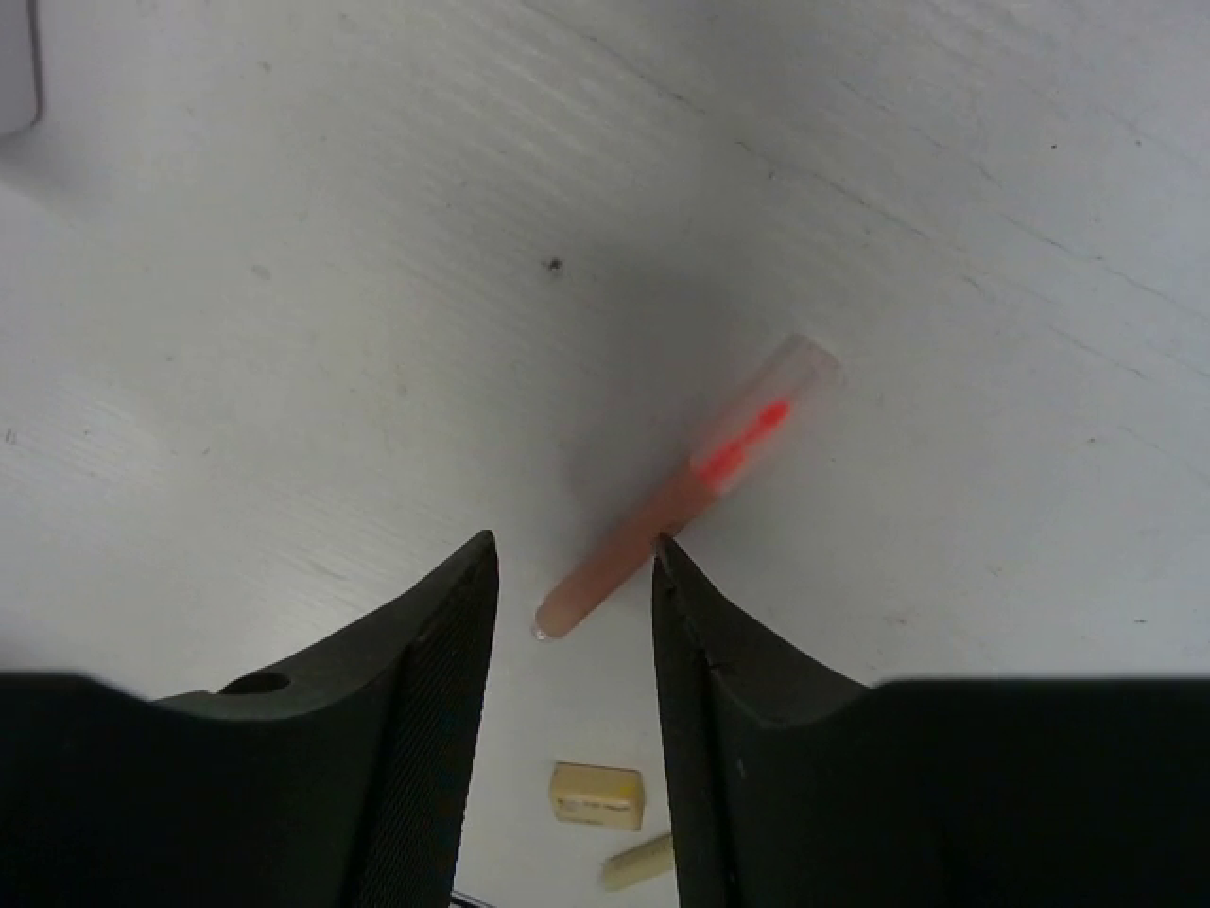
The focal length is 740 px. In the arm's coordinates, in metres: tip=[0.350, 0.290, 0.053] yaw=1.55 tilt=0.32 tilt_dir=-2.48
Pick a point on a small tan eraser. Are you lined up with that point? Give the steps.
Small tan eraser: pixel (598, 795)
Going straight down, the gripper lands at: (613, 439)
Error right in the picture ≈ -0.003 m
Error up in the picture ≈ -0.152 m
Picture right, in the arm's axes = (cos(yaw), sin(yaw)) = (cos(1.55), sin(1.55)) = (0.021, 1.000)
Picture up, in the arm's axes = (-sin(yaw), cos(yaw)) = (-1.000, 0.021)
Move = error right × picture right + error up × picture up = -0.003 × (0.021, 1.000) + (-0.152) × (-1.000, 0.021) = (0.152, -0.006) m
Target = tip + move = (0.350, 0.290) + (0.152, -0.006) = (0.502, 0.284) m
Length of the move = √(0.152² + (-0.006)²) = 0.152 m
Lined up (within 0.02 m)? 0.152 ≥ 0.02, so no
